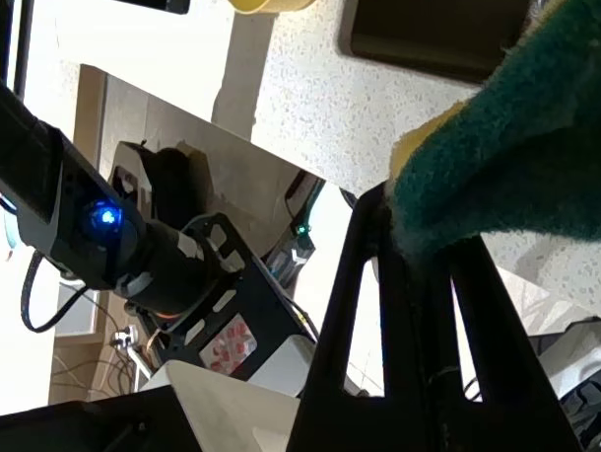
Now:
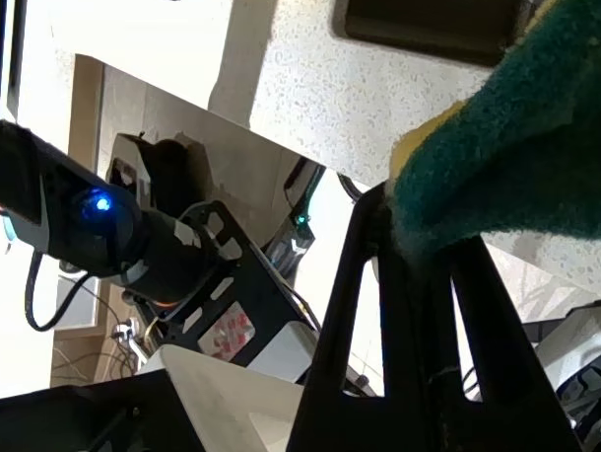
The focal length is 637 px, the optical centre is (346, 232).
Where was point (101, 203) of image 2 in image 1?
[107, 216]
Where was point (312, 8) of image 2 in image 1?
[318, 26]
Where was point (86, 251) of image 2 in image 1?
[89, 261]
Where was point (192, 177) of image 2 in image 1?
[193, 185]
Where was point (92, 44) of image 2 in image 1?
[97, 55]
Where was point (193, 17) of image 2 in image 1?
[198, 30]
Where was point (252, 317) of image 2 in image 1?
[253, 328]
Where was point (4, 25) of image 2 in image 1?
[10, 33]
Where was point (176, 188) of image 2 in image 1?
[177, 195]
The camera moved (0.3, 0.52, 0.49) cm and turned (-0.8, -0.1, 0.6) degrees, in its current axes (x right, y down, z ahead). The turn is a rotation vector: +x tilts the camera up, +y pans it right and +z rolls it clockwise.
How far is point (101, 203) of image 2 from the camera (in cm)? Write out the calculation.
Match in image 1: (107, 216)
Lens distortion: small
Without the rotation = (107, 216) rotated by (0.8, 0.1, -0.6) degrees = (108, 210)
Shift in x = 108 - 101 = 7 px, too small to triangulate
Depth ≈ 57.3 cm
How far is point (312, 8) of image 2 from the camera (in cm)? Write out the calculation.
Match in image 1: (318, 26)
Lens distortion: small
Without the rotation = (318, 26) rotated by (0.8, 0.1, -0.6) degrees = (317, 16)
Shift in y = 16 - 8 = 8 px, too small to triangulate
Depth ≈ 52.3 cm
